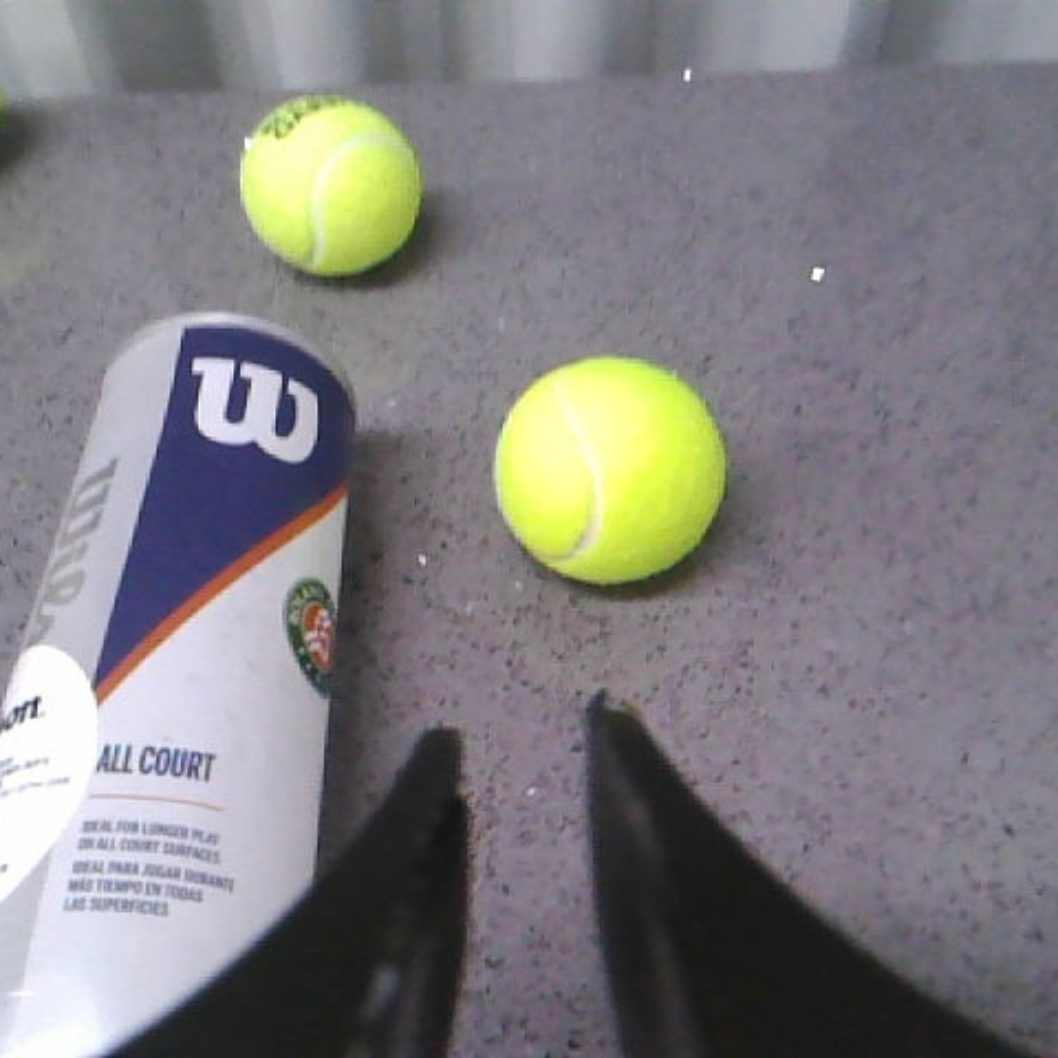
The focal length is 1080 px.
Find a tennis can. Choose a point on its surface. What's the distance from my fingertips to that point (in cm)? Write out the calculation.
Where the fingertips would meet: pixel (530, 799), depth ≈ 11.7 cm
Tennis can: pixel (162, 682), depth ≈ 21.9 cm
Ahead = object depth − fingertip depth = 21.9 − 11.7 = 10.2 cm
Right of the fingertips ≈ -7.4 cm
Down from the fingertips ≈ 0.4 cm
Distance = √(ahead² + right² + down²) = √(10.2² + (-7.4)² + 0.4²) = 12.6 cm
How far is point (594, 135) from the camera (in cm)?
48.1
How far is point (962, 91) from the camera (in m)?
0.492
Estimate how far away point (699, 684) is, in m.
0.295
